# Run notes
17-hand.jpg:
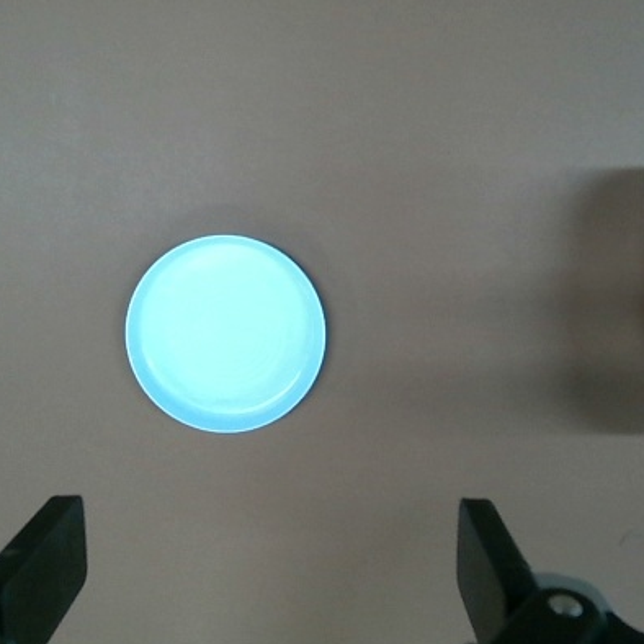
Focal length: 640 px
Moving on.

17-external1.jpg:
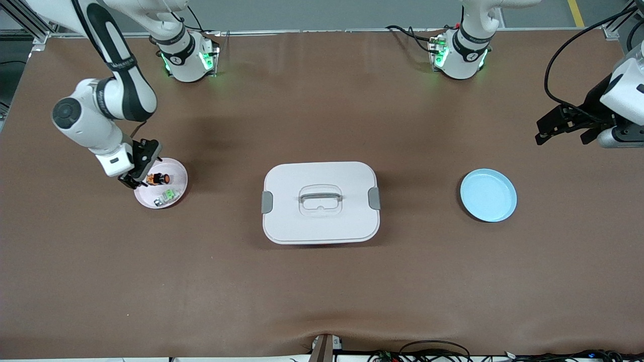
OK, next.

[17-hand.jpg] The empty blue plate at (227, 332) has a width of 0.187m.
